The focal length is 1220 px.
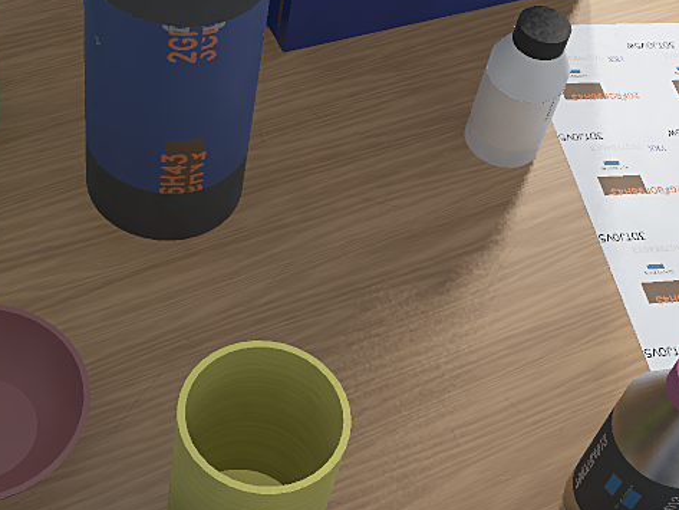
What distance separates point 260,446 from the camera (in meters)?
0.563

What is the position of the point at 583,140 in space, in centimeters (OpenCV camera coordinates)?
(15.0, -7.1, 75.8)

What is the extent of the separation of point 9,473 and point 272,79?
0.302 metres

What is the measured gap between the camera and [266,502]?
464 millimetres

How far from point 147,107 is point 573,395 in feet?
0.868

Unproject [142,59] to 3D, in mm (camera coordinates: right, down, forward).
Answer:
(-90, -90, 558)

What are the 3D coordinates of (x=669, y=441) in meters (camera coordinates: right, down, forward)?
(0.139, 0.078, 0.520)

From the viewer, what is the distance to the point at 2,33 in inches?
29.06

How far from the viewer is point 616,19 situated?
2.738ft

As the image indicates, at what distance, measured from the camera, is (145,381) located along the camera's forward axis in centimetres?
60.7

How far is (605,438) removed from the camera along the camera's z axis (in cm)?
55.4

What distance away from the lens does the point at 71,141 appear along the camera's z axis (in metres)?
0.694

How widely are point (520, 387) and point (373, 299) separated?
0.295ft

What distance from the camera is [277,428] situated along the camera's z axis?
1.794 feet

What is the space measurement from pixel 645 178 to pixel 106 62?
0.345 metres

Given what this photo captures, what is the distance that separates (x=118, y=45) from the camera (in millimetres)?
558
